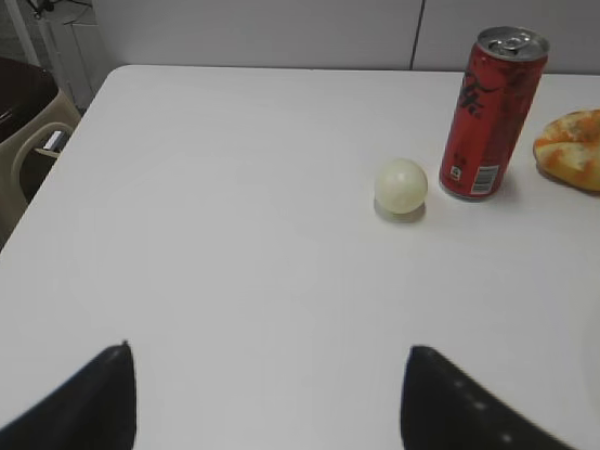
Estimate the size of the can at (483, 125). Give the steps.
Actual size ≈ 14.5 cm
Edge pixels: (458, 196), (518, 28)
Size in pixels = √((518 - 458)² + (196 - 28)²) = 178 px
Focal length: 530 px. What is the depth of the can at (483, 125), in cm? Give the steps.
Depth = focal length · actual size / size in pixels = 530 · 14.5 / 178 = 43.2 cm
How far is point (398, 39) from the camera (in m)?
0.644
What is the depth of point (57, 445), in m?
0.080
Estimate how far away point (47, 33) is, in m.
1.419
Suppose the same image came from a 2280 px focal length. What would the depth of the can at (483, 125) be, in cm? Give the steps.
Depth = focal length · actual size / size in pixels = 2280 · 14.5 / 178 = 185.7 cm
